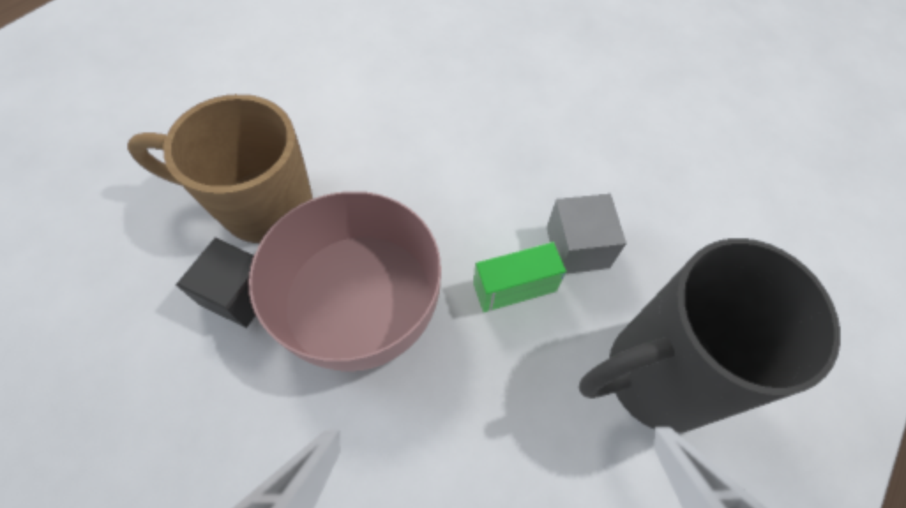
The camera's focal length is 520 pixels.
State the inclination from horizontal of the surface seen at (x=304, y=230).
about 83 deg
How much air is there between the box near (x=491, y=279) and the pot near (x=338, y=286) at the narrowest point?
about 22 millimeters
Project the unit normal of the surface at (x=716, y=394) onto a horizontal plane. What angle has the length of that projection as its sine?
about 90 deg
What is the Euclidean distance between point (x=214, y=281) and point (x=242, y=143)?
about 102 millimeters
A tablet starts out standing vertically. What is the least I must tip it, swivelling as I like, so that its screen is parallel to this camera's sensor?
about 64 deg
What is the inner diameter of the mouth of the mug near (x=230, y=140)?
about 64 millimeters
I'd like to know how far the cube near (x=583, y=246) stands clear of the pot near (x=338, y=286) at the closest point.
about 81 millimeters
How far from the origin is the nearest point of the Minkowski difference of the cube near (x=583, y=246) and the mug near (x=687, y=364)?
about 41 millimeters
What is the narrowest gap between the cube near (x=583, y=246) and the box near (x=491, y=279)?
about 5 millimeters
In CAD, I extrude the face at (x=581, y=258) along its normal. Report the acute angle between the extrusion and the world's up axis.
about 90 deg
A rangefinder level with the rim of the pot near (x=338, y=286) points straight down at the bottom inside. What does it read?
about 46 millimeters
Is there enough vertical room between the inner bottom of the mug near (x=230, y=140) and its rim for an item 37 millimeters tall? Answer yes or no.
yes
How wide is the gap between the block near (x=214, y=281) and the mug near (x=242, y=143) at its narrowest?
about 12 millimeters
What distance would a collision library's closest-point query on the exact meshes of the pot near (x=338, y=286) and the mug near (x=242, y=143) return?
about 13 millimeters
